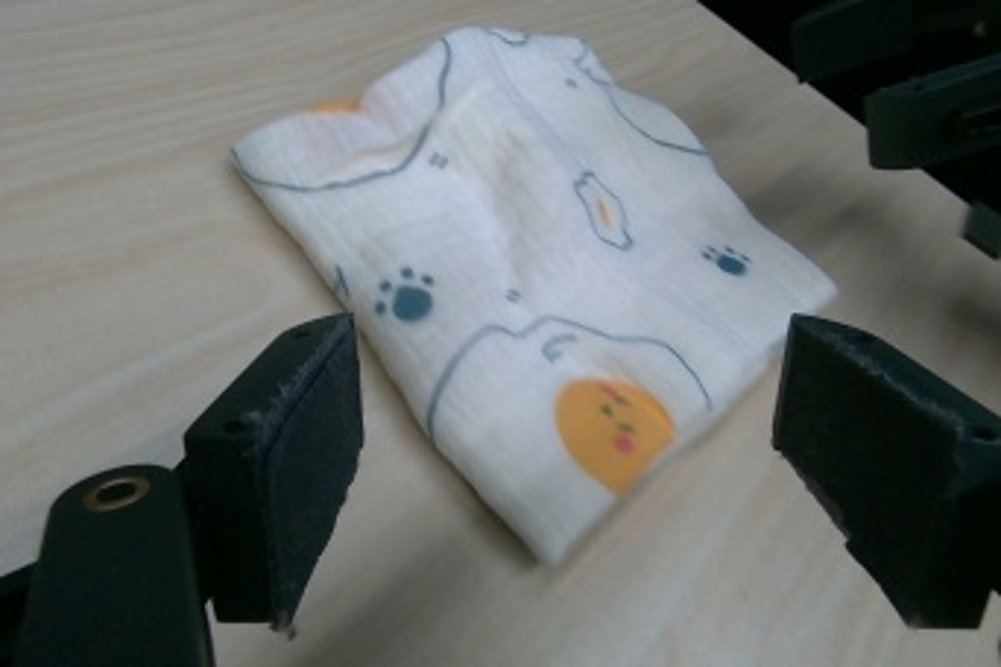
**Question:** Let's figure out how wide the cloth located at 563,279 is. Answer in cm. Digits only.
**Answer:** 13.9

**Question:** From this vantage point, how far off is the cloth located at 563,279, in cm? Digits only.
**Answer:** 18.1

